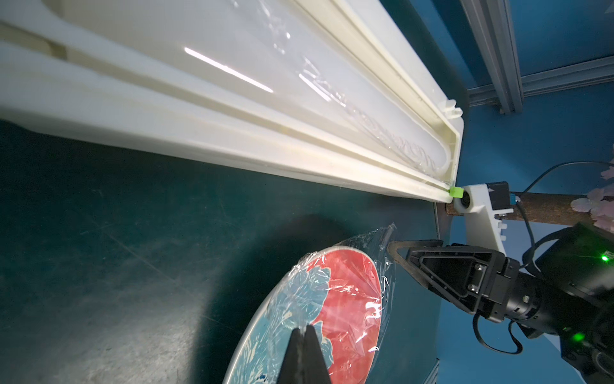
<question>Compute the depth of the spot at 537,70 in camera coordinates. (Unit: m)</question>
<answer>0.431</answer>
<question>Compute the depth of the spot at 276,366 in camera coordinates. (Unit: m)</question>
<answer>0.176</answer>
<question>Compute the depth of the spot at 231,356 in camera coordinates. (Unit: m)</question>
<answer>0.167</answer>
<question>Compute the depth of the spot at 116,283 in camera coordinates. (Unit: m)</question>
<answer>0.114</answer>
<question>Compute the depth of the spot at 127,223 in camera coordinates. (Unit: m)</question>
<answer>0.114</answer>
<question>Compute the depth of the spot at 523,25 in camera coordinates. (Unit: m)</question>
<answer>0.327</answer>
